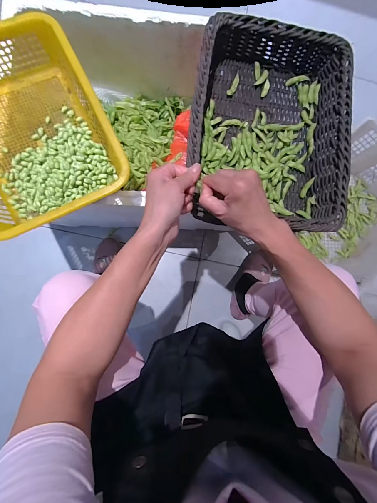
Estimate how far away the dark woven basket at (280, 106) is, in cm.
49.4
